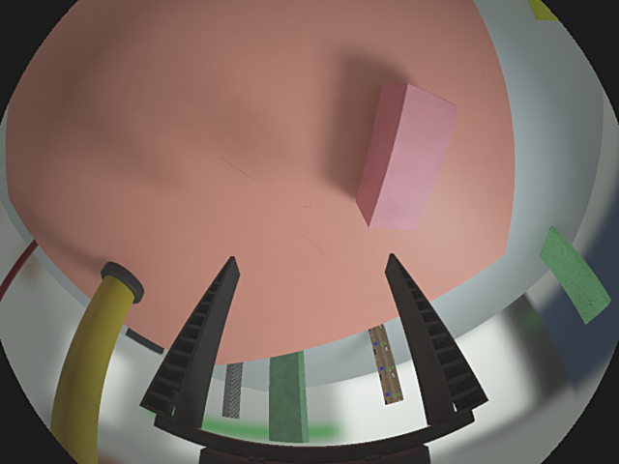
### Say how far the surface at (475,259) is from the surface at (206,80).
41.7 cm.

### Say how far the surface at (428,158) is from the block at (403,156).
2.1 cm.

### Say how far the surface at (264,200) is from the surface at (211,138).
7.3 cm.

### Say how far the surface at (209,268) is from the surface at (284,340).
23.1 cm.

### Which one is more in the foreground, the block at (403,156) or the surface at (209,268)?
The block at (403,156).

